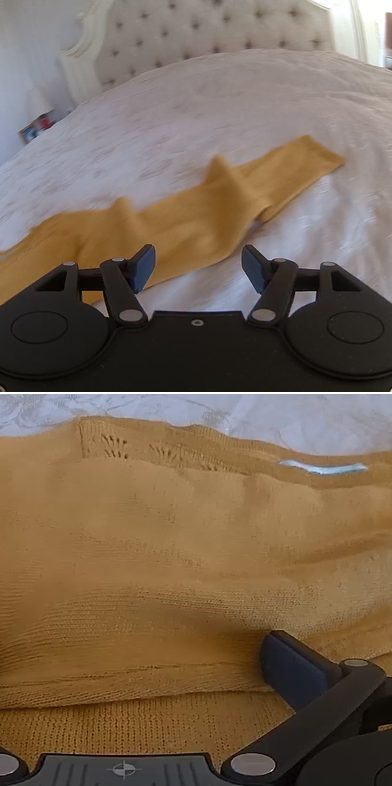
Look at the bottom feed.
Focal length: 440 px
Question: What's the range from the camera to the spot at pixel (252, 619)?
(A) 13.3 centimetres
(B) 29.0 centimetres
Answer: (A)

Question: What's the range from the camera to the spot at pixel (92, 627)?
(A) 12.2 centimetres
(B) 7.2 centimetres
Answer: (A)

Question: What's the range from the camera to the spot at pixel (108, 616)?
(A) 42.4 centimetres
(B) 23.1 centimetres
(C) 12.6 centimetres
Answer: (C)

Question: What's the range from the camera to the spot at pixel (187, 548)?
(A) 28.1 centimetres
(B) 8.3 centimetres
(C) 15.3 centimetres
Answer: (C)

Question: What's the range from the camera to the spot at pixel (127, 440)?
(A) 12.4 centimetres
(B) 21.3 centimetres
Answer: (B)

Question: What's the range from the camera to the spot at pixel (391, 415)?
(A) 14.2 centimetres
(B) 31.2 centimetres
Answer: (B)

